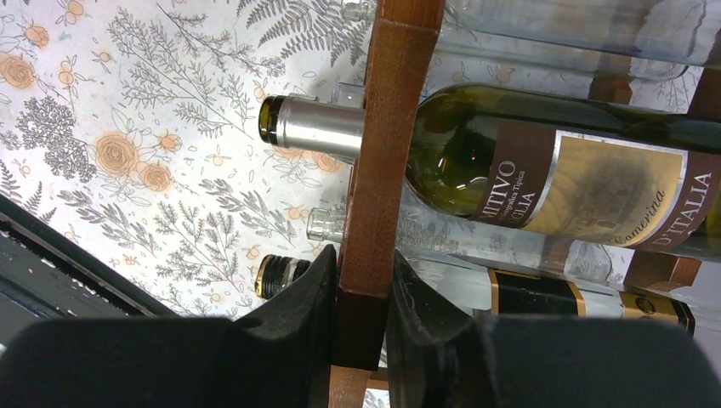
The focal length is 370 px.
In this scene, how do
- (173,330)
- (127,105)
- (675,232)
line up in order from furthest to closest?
(127,105) > (675,232) > (173,330)

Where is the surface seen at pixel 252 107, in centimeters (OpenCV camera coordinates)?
(-10.4, -9.4, 34.2)

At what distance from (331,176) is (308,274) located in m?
0.257

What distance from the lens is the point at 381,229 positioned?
0.378 feet

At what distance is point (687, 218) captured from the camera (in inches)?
6.88

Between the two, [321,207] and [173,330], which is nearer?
[173,330]

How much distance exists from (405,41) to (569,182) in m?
0.119

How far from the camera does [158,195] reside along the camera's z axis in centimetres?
36.3

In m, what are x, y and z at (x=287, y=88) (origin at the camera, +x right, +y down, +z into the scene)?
(-0.070, -0.110, 0.337)

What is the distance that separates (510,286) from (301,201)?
0.725 feet

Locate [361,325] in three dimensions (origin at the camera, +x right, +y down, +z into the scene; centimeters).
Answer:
(-0.1, 3.5, 11.1)

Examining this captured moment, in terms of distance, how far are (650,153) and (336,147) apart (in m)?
0.155

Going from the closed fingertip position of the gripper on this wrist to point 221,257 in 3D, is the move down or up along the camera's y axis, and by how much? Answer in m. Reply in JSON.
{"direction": "down", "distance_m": 0.034}

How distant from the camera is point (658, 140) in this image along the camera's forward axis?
17.5 cm

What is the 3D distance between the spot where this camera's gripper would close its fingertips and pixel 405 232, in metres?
0.229

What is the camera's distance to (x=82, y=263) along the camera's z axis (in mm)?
384

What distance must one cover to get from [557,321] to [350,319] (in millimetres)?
83

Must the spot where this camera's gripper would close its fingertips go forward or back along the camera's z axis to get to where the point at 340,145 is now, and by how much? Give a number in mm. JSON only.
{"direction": "forward", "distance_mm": 54}

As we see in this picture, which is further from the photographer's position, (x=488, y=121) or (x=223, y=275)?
(x=223, y=275)

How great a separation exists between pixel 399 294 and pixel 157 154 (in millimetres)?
337

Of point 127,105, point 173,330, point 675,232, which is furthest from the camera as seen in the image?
point 127,105

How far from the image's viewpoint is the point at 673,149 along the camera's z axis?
0.174 m

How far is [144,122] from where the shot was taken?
34.4 centimetres

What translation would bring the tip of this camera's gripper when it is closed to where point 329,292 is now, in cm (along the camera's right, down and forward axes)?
(-1.0, 0.7, -3.8)

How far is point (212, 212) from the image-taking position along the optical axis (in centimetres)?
36.9

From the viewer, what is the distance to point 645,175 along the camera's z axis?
0.173 meters

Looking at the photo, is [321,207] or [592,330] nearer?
[592,330]
